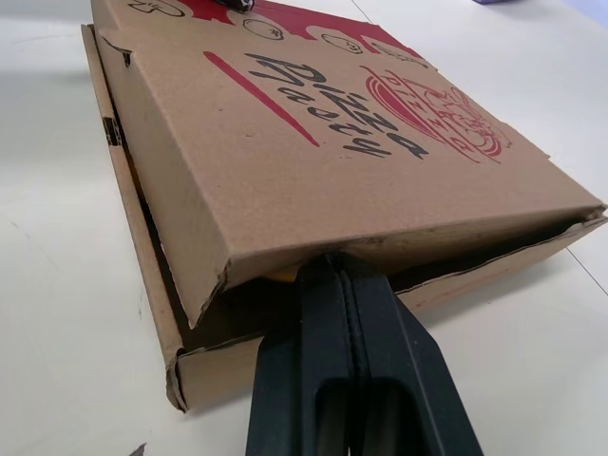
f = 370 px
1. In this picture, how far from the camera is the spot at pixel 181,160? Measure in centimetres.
It's about 8.6 centimetres away.
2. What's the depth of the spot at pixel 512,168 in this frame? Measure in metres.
I'd say 0.160 metres.
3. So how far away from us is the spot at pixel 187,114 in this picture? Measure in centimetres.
It's roughly 9.9 centimetres from the lens.
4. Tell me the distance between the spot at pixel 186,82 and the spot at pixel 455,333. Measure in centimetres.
Estimated: 14.8 centimetres.
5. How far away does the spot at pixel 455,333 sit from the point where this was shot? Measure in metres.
About 0.164 metres.
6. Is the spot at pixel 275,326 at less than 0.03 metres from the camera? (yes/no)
No
